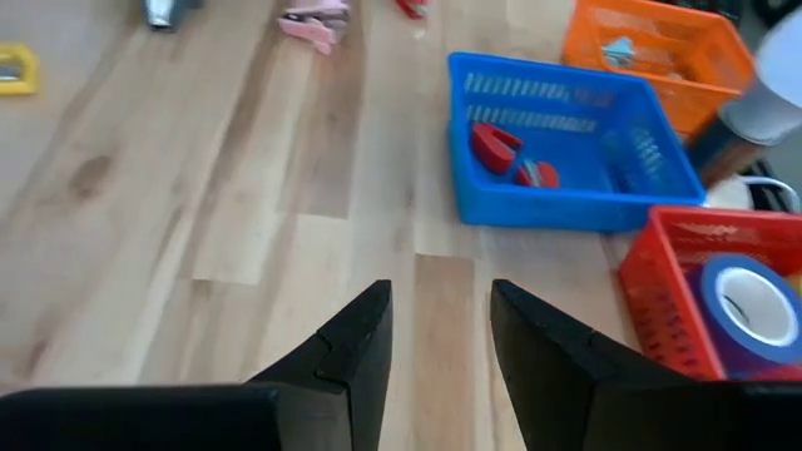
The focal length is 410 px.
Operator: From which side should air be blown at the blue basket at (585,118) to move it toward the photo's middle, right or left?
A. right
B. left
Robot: A
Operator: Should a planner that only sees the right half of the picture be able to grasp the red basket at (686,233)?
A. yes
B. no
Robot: A
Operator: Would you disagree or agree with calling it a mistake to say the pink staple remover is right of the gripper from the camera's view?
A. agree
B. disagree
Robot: A
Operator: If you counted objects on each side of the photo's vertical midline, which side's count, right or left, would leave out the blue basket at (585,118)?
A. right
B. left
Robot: B
